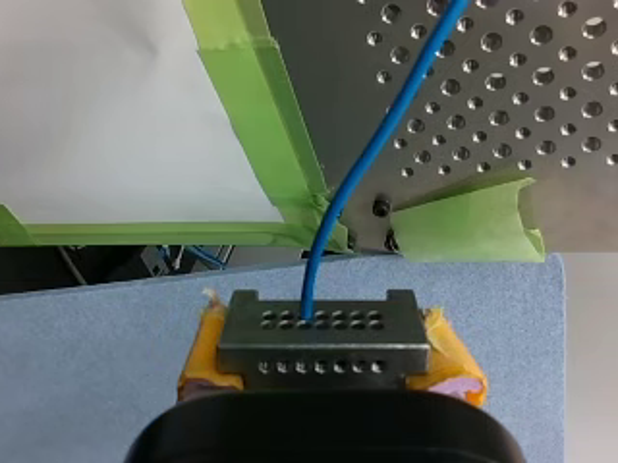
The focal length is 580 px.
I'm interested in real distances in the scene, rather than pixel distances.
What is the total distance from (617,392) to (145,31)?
0.600 m

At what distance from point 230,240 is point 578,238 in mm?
229

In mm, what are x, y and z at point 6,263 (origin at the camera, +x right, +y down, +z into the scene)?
(-379, 40, 733)

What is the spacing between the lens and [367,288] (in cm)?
39.8

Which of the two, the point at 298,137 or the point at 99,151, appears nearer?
the point at 298,137

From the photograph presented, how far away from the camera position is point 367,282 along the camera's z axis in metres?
0.395

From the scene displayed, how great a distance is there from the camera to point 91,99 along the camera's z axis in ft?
1.156

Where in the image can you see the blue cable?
(373, 153)

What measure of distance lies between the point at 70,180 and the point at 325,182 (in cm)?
19.7

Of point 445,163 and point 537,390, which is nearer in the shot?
point 445,163

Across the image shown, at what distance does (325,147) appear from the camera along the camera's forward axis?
0.326 meters

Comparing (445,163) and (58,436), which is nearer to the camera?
(445,163)

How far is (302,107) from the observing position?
1.014 feet

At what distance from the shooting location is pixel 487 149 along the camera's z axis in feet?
0.974

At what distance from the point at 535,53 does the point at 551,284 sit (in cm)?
17.5

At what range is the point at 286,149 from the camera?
1.099 ft

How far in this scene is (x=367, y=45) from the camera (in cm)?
27.2

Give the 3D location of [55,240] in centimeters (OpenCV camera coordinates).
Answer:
(-21.2, 0.7, 48.8)
